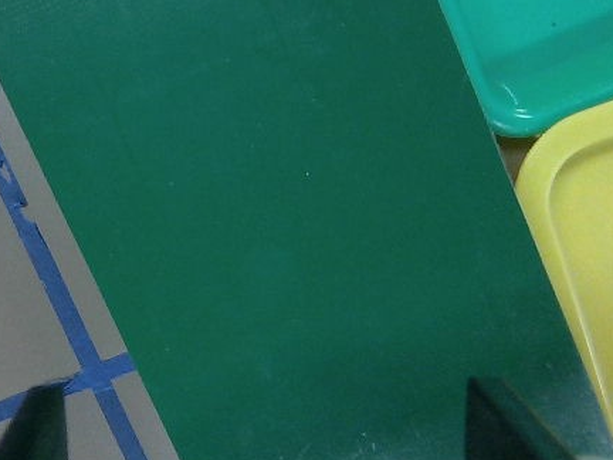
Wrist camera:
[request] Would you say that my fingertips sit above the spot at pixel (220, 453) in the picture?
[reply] Yes.
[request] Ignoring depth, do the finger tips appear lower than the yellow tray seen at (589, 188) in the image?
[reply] Yes.
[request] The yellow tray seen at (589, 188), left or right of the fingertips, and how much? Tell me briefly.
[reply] Looks like 156 mm to the right.
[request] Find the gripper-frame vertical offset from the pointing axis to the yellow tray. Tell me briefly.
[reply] Approximately 30 mm up.
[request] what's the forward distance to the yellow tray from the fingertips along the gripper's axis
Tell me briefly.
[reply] About 139 mm.
